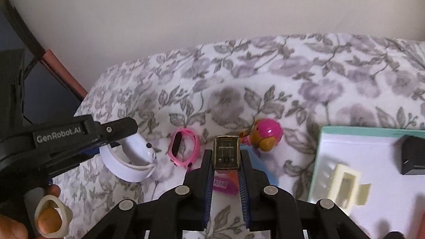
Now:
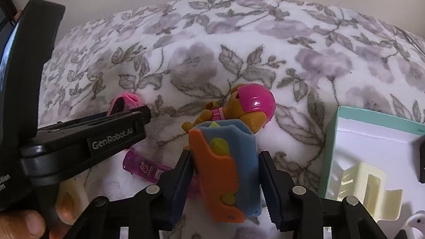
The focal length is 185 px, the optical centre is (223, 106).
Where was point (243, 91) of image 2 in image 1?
[260, 125]
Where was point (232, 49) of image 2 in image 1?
[253, 90]
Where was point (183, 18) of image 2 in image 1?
[212, 62]
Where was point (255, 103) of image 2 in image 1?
[269, 132]
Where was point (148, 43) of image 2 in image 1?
[188, 86]
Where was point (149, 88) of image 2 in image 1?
[197, 124]
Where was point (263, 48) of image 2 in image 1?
[274, 86]
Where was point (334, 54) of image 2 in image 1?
[328, 82]
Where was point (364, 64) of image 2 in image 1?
[353, 86]
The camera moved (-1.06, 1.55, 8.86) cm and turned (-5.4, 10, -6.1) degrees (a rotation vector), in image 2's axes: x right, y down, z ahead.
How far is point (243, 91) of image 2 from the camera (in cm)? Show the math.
In image 1: (260, 125)
Lens distortion: small
With the camera's turn undone = (260, 125) rotated by (5.4, -10, 6.1) degrees = (226, 109)
Shift in y = 109 − 91 = 18 px
Pixels from centre = 109 − 106 = 3 px
Depth = (focal length × move down − pixels from centre × move ahead) / shift = (185 × 1.55 − 3 × 8.86) / 18 = (286.75 − 26.58) / 18 = 260.17 / 18 = 14.5 cm
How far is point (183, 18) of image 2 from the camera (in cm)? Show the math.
In image 1: (212, 62)
Lens distortion: too large to triangulate
Depth by eye ≈ 29.3 cm
